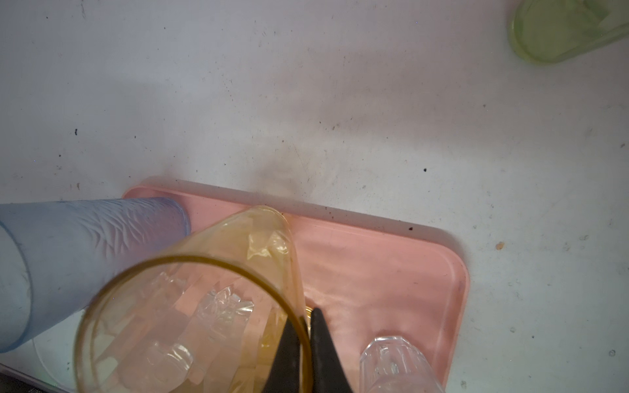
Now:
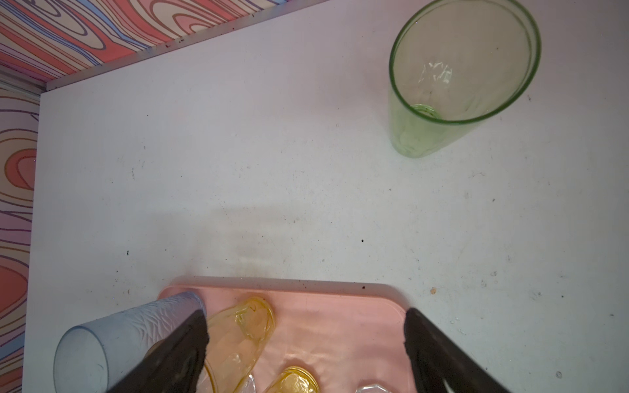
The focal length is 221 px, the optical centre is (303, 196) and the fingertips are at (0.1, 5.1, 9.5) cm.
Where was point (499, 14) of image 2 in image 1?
out of view
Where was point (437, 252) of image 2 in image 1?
[522, 200]
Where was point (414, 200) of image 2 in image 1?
[514, 127]
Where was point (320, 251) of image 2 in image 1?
[362, 174]
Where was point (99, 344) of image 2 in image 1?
[12, 241]
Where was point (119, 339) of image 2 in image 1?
[54, 239]
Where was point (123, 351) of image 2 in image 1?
[62, 259]
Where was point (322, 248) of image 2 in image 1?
[366, 171]
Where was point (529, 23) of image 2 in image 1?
out of view
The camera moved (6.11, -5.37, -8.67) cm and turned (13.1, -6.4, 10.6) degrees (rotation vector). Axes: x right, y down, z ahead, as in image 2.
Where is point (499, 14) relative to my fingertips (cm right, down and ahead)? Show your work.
Same point in image 1: out of view, so can't triangulate
Depth by eye ≈ 14.4 cm
Right of the camera ≈ 12.8 cm
Down from the camera ≈ -11.1 cm
Offset = (right, down, depth) - fingertips = (12.8, -11.1, 14.4) - (0.1, 5.1, 9.5) = (12.7, -16.2, 4.9) cm
Is that point where the fingertips would close? no
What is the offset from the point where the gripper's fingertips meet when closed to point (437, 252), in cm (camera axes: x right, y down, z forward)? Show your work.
Same point in image 1: (522, 200)
Lens distortion: small
Corrected for the turn = (522, 200) rotated by (-13.1, 6.4, -10.6) degrees = (581, 206)
Disparity in x = 581 - 437 = 144 px
Pixels from centre = 581 - 303 = 278 px
Depth = (focal length · move right - pixels from centre · move ahead) / disparity = (221 · 6.11 - 278 · (-8.67)) / 144 = (1350.31 - (-2410.26)) / 144 = 3760.57 / 144 = 26.1 cm
Right of the camera ≈ 15.9 cm
Down from the camera ≈ 6.2 cm
Offset = (right, down, depth) - fingertips = (15.9, 6.2, 26.1) - (0.1, 5.1, 9.5) = (15.8, 1.1, 16.6) cm
Is that point where the fingertips would close? no
